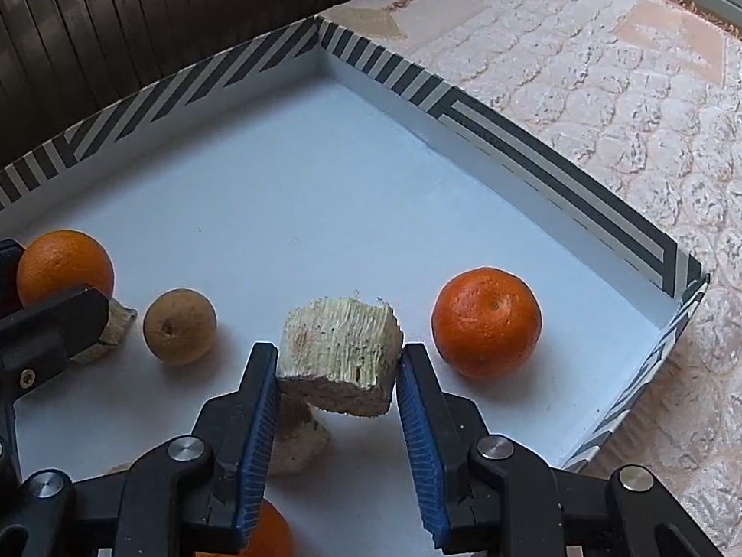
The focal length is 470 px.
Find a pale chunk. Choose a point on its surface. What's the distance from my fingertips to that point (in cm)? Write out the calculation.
Where the fingertips would meet: at (332, 370), depth ≈ 12.9 cm
Pale chunk: at (341, 346), depth ≈ 10.7 cm
Ahead = object depth − fingertip depth = 10.7 − 12.9 = -2.2 cm
Right of the fingertips ≈ 0.2 cm
Down from the fingertips ≈ -1.2 cm
Total distance = √(ahead² + right² + down²) = √((-2.2)² + 0.2² + (-1.2)²) = 2.5 cm
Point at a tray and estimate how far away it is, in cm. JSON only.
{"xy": [303, 164], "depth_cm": 21.3}
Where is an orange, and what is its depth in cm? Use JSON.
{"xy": [486, 316], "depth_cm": 12.7}
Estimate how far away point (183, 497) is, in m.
0.069
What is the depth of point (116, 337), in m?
0.155
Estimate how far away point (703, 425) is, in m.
0.121
